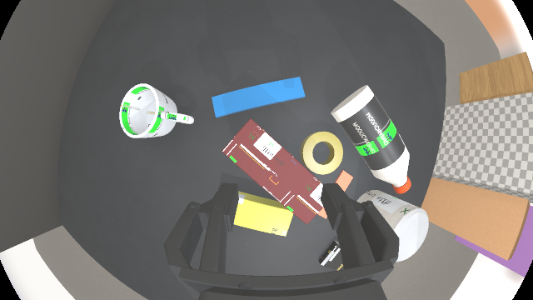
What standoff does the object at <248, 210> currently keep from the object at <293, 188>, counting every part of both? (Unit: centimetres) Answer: 0.6 cm
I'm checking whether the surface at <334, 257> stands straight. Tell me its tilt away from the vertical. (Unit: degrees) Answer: 89 deg
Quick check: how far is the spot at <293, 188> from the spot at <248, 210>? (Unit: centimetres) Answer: 8.3 cm
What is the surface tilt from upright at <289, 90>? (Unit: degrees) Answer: 90 deg
